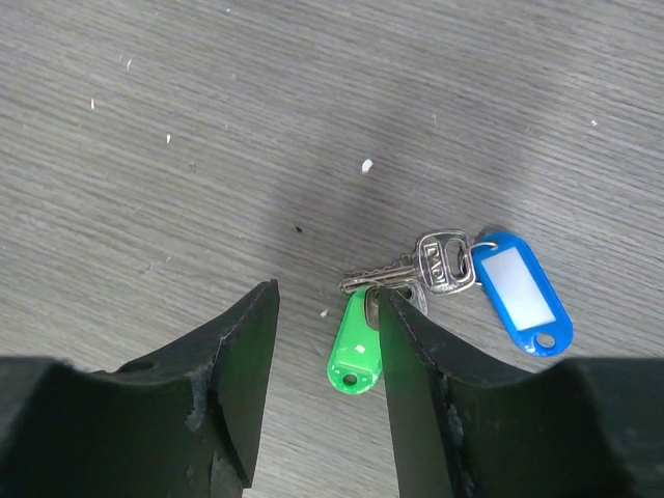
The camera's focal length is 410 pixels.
Which sits closer to the frame's left border: the green plastic tag seen at column 356, row 362 or the blue tag seen at column 522, row 295?

The green plastic tag

Viewed in portrait after an anticlockwise quarter-turn, does the blue tag seen at column 522, row 295 lie toward the bottom or top?

Top

